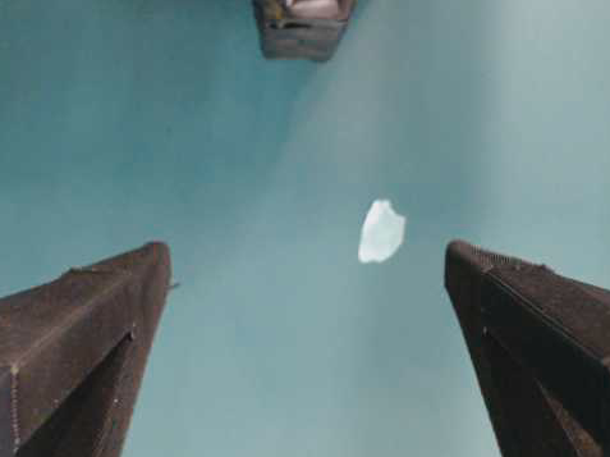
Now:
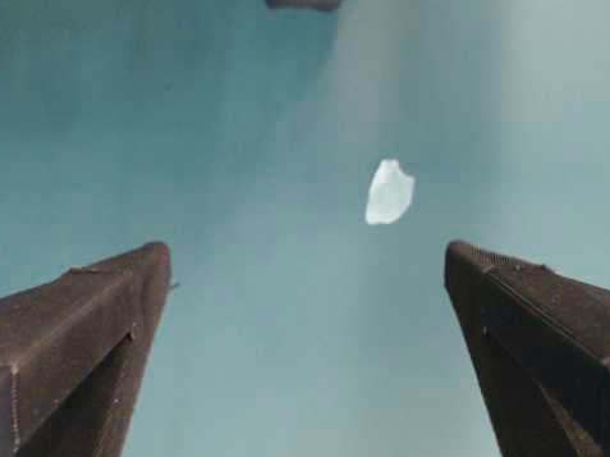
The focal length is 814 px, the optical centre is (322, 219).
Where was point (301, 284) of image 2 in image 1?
[297, 320]
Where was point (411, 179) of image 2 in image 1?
[402, 219]
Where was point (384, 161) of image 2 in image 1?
[376, 202]
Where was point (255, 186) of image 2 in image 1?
[252, 225]
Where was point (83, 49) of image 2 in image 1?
[87, 96]
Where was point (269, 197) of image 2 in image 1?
[265, 236]
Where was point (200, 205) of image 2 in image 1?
[199, 244]
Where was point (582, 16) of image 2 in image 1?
[563, 60]
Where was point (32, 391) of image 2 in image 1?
on the gripper
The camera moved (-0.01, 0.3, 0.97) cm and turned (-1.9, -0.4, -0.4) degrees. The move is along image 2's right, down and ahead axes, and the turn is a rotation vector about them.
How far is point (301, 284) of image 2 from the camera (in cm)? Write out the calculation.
In image 1: (297, 320)
Lens distortion: small
Without the rotation = (297, 320) rotated by (1.9, 0.4, 0.4) degrees = (302, 293)
Parallax in y = 293 - 284 = 9 px, too small to triangulate
Depth by eye ≈ 22.7 cm
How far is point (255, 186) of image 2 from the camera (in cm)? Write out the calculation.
In image 1: (252, 225)
Lens distortion: small
Without the rotation = (252, 225) rotated by (1.9, 0.4, 0.4) degrees = (258, 198)
Parallax in y = 198 - 186 = 12 px
Pixels from centre = 198 - 219 = -21 px
Depth = (focal length * move down - pixels from centre * move ahead) / parallax = (814 * 0.3 - (-21) * 0.97) / 12 = (244.2 - (-20.37)) / 12 = 264.57 / 12 = 22.0 cm
